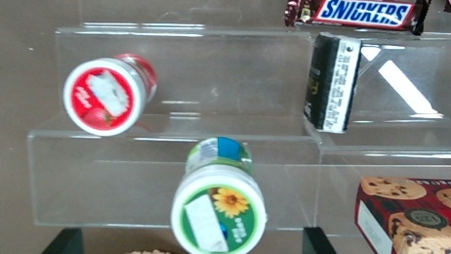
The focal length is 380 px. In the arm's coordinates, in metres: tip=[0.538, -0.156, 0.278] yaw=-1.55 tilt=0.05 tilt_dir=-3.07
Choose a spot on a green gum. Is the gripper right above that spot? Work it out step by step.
Green gum: at (219, 211)
Where the gripper would land: (201, 175)
Error right in the image ≈ 0.010 m
Error up in the image ≈ -0.018 m
Image right, in the arm's axes = (cos(yaw), sin(yaw)) = (cos(-1.55), sin(-1.55)) = (0.021, -1.000)
Image up, in the arm's axes = (-sin(yaw), cos(yaw)) = (1.000, 0.021)
Move = error right · image right + error up · image up = 0.010 · (0.021, -1.000) + (-0.018) · (1.000, 0.021) = (-0.018, -0.010) m
Target = tip + move = (0.538, -0.156) + (-0.018, -0.010) = (0.520, -0.166) m
Distance to move = √((-0.018)² + (-0.010)²) = 0.021 m
Lined up (within 0.02 m)? 0.021 ≥ 0.02, so no
